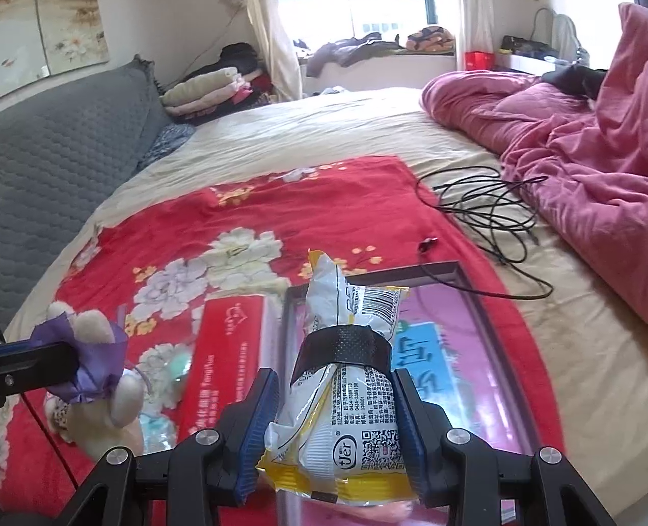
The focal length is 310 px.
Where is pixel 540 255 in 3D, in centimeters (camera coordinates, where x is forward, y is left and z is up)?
(40.9, -33.8, 2.0)

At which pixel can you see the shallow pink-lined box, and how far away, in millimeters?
(475,313), 336 millimeters

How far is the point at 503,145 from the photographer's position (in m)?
0.664

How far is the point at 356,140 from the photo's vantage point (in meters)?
0.912

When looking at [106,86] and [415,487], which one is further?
[106,86]

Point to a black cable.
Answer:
[490,212]

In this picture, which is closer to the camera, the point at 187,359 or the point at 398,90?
the point at 187,359

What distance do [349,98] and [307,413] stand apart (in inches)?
65.85

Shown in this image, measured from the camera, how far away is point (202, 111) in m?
1.726

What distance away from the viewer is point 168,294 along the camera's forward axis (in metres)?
0.486

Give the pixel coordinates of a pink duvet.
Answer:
(638, 161)

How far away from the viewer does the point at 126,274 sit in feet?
1.851

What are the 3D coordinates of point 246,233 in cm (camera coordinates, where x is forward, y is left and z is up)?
(58.0, 14.6, 5.7)

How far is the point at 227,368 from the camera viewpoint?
0.830 ft

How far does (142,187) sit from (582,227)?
122.7 centimetres

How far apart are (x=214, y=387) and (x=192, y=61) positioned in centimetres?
286.0

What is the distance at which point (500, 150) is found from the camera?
2.242 ft

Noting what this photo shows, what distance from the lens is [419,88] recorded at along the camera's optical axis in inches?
102.24

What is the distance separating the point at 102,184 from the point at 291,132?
0.815 metres

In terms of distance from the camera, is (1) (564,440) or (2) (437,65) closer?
(1) (564,440)
